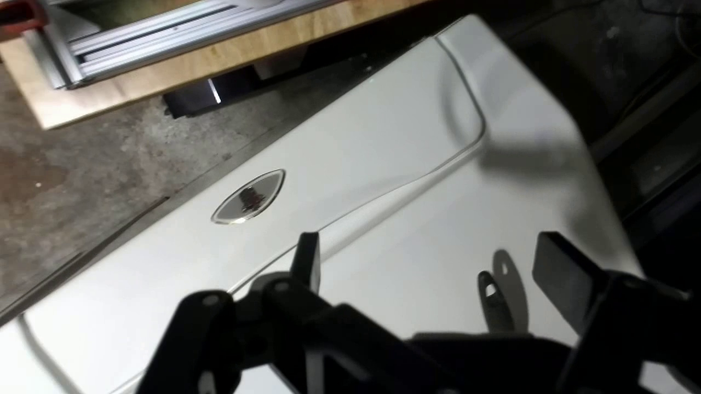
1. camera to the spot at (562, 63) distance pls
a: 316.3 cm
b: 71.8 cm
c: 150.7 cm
c
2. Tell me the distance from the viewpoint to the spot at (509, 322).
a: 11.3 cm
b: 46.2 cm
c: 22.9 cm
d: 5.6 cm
b
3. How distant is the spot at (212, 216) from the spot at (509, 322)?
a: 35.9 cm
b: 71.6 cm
a
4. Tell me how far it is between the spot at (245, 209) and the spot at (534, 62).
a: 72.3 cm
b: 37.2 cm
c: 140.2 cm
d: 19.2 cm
c
